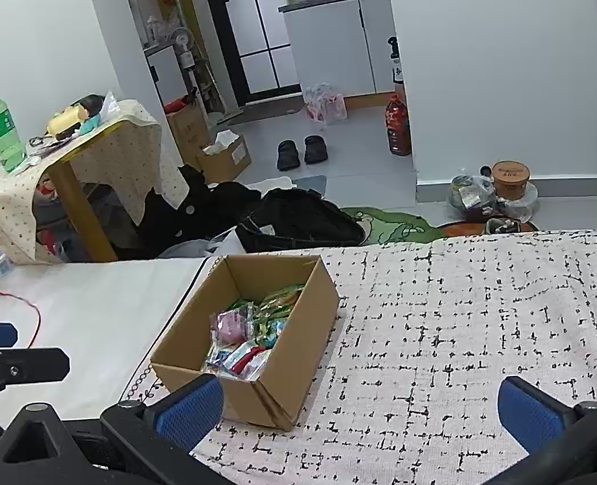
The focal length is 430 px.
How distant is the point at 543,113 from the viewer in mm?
1274

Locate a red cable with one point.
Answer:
(39, 320)

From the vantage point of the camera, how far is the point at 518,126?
1.340 meters

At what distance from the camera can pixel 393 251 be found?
0.646 m

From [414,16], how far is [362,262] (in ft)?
3.321

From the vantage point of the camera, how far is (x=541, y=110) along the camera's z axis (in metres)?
1.274

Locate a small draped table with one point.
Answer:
(78, 167)

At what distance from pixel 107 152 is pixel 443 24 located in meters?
1.191

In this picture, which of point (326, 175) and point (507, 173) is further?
point (326, 175)

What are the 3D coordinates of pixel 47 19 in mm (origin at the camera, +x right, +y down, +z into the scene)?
(-1145, -993, 1471)

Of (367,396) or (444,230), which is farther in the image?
(444,230)

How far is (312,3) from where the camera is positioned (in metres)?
2.330

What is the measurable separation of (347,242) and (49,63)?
156.4 cm

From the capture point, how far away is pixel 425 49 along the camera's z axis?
4.253 ft

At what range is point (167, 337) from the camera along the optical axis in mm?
496

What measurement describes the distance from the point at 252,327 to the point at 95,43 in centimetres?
161.0

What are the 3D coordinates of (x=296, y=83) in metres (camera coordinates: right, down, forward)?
(-0.040, -1.244, 3.200)

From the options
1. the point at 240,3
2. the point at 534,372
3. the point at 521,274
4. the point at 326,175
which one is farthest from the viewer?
the point at 240,3

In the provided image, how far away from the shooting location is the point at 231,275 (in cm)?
61.6
